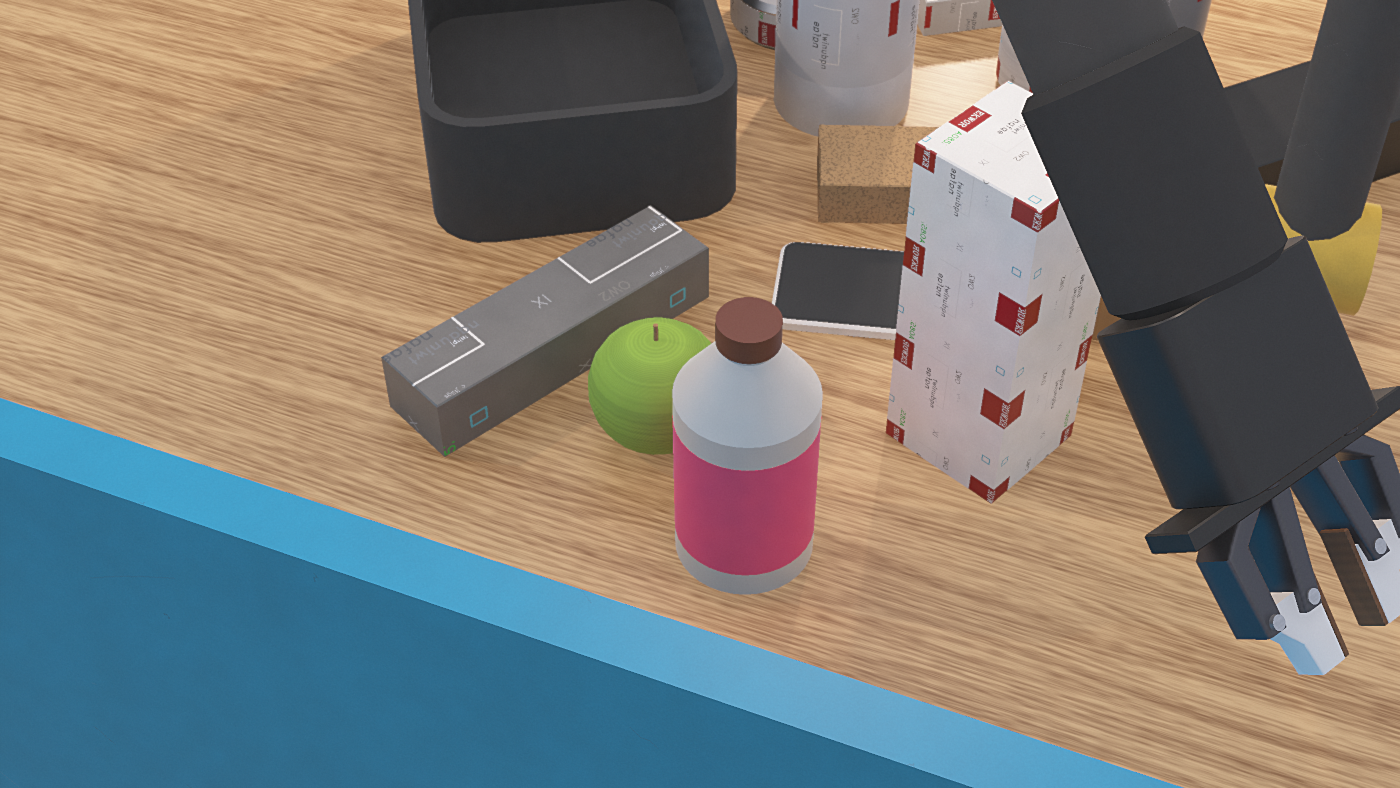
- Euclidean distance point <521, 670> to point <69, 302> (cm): 63.1
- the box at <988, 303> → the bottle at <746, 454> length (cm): 13.7
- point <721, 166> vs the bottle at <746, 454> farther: point <721, 166>
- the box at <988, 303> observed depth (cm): 83.9
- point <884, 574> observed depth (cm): 88.8
